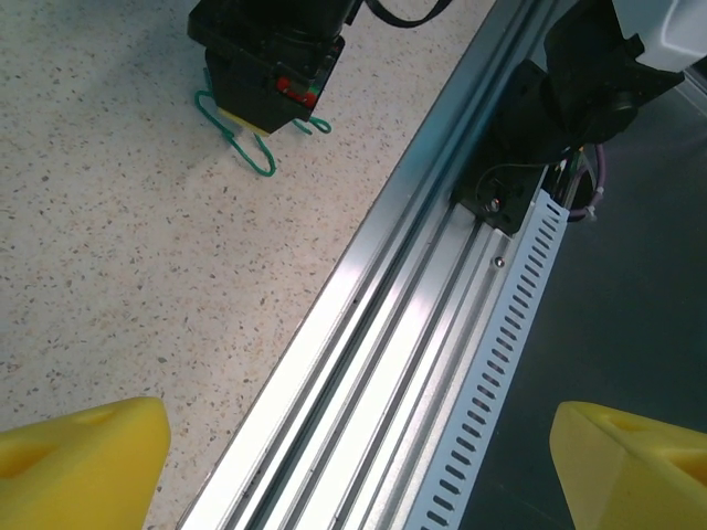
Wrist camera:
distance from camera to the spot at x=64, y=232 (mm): 266
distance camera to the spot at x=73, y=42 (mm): 297
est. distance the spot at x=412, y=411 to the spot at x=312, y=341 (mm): 91
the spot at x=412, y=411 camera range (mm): 315
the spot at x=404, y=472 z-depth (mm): 301
